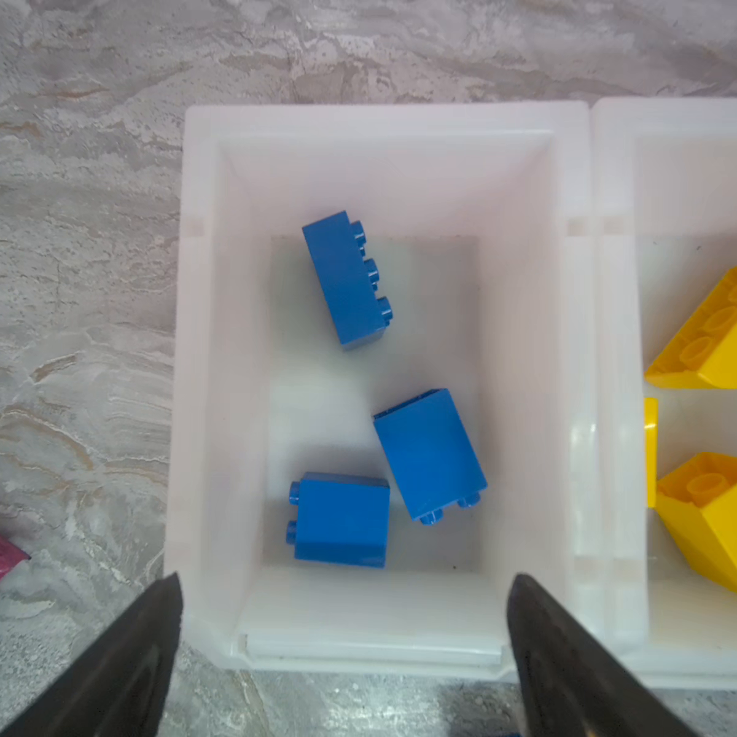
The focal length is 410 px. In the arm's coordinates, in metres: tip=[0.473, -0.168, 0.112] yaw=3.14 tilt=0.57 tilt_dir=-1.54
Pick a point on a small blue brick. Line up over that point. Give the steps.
Small blue brick: pixel (338, 530)
Going straight down, the gripper lands at: (348, 511)
Error right in the image ≈ -0.004 m
Error up in the image ≈ -0.007 m
Image right, in the arm's axes = (cos(yaw), sin(yaw)) = (cos(3.14), sin(3.14)) = (-1.000, 0.002)
Image up, in the arm's axes = (-sin(yaw), cos(yaw)) = (-0.002, -1.000)
Move = error right · image right + error up · image up = -0.004 · (-1.000, 0.002) + (-0.007) · (-0.002, -1.000) = (0.004, 0.007) m
New position = tip + move = (0.473, -0.168) + (0.004, 0.007) = (0.477, -0.161) m
Length of the move = √(0.004² + 0.007²) = 0.008 m
Lined up before moving (within 0.02 m)? 0.008 < 0.02, so yes
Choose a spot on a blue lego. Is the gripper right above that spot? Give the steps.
Blue lego: pixel (436, 469)
Going straight down, the gripper lands at: (348, 511)
Error right in the image ≈ 0.034 m
Error up in the image ≈ 0.018 m
Image right, in the arm's axes = (cos(yaw), sin(yaw)) = (cos(3.14), sin(3.14)) = (-1.000, 0.002)
Image up, in the arm's axes = (-sin(yaw), cos(yaw)) = (-0.002, -1.000)
Move = error right · image right + error up · image up = 0.034 · (-1.000, 0.002) + 0.018 · (-0.002, -1.000) = (-0.034, -0.018) m
New position = tip + move = (0.473, -0.168) + (-0.034, -0.018) = (0.439, -0.186) m
Length of the move = √((-0.034)² + (-0.018)²) = 0.038 m
Lined up (within 0.02 m)? 0.038 ≥ 0.02, so no
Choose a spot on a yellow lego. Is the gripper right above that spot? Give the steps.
Yellow lego: pixel (726, 349)
Going straight down, the gripper lands at: (348, 511)
Error right in the image ≈ 0.145 m
Error up in the image ≈ 0.060 m
Image right, in the arm's axes = (cos(yaw), sin(yaw)) = (cos(3.14), sin(3.14)) = (-1.000, 0.002)
Image up, in the arm's axes = (-sin(yaw), cos(yaw)) = (-0.002, -1.000)
Move = error right · image right + error up · image up = 0.145 · (-1.000, 0.002) + 0.060 · (-0.002, -1.000) = (-0.145, -0.060) m
New position = tip + move = (0.473, -0.168) + (-0.145, -0.060) = (0.328, -0.228) m
Length of the move = √((-0.145)² + (-0.060)²) = 0.157 m
Lined up (within 0.02 m)? 0.157 ≥ 0.02, so no
